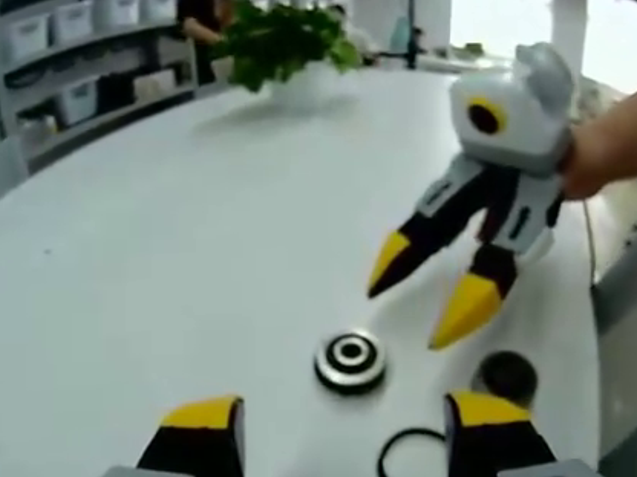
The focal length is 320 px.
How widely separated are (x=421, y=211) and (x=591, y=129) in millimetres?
158

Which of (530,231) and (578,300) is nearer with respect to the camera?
(530,231)

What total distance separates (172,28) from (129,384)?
2731 mm

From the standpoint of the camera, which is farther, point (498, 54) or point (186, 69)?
point (498, 54)

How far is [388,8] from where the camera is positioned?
404.7 centimetres

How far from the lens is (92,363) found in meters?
0.197

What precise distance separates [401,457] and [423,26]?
18.308 ft

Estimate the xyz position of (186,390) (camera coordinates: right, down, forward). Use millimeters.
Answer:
(-88, 98, 183)

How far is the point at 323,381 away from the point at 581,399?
0.177m

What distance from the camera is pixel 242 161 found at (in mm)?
502

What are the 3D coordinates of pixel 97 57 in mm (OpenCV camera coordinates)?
(-1678, -1359, 1737)

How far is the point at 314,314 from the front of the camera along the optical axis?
23.6 cm

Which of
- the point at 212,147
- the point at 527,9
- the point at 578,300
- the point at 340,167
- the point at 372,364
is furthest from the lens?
the point at 527,9

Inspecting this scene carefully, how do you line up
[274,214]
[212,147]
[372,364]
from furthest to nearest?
1. [212,147]
2. [274,214]
3. [372,364]

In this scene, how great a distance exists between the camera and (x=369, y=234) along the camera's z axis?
0.314 metres

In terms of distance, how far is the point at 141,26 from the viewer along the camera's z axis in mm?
1524

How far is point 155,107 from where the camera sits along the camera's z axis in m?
2.289

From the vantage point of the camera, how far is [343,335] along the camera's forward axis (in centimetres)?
19.4

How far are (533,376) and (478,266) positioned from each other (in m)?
0.078

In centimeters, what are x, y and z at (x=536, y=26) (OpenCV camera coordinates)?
(318.6, -322.4, 326.4)

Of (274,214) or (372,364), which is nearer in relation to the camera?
(372,364)

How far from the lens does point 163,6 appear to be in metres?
1.601

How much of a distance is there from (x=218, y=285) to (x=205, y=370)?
0.283ft
